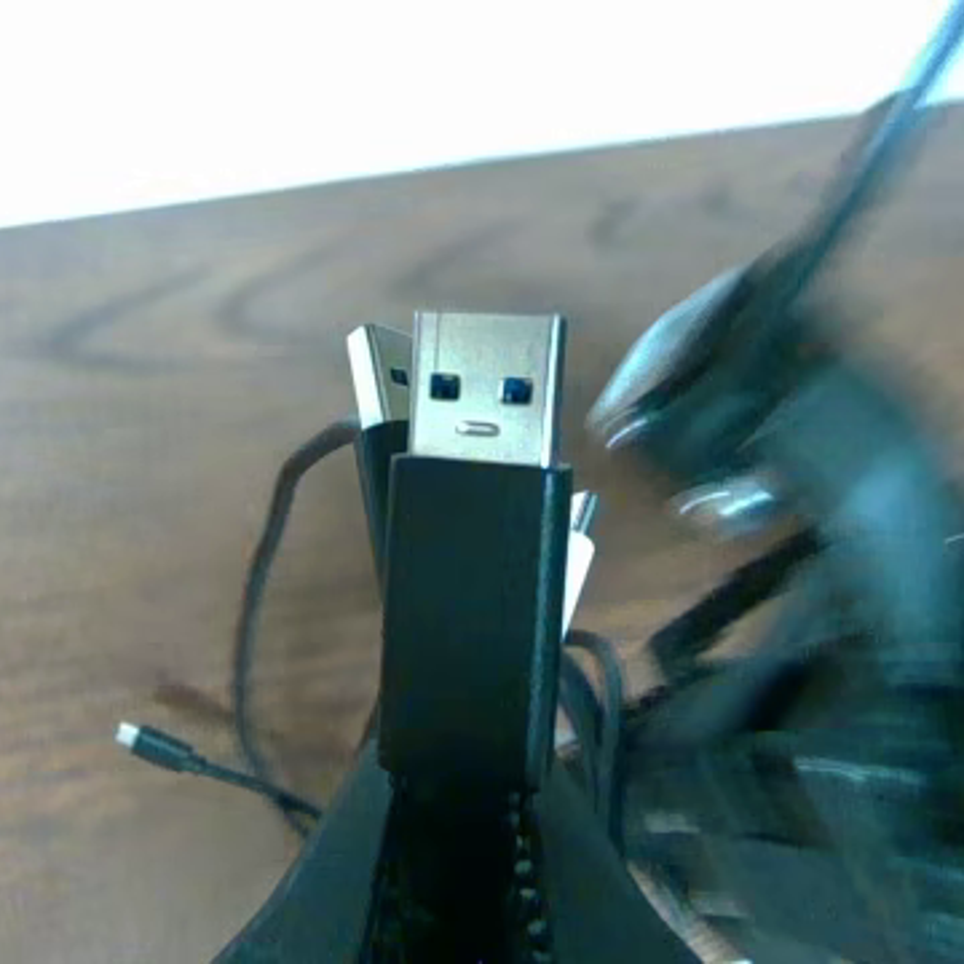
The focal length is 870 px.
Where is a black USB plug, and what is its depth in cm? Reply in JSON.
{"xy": [483, 486], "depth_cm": 8.4}
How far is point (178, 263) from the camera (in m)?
0.51
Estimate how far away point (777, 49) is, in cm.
60.3
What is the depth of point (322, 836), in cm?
7.2
